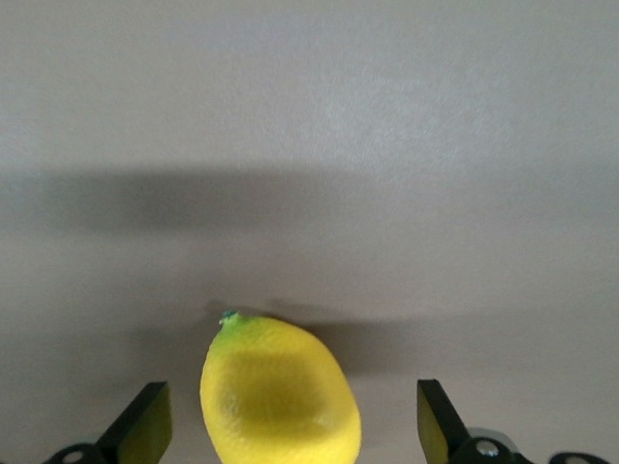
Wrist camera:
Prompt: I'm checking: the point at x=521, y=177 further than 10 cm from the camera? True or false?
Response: True

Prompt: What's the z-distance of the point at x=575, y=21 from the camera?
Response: 18.1 cm

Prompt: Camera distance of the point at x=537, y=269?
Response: 19.9 cm

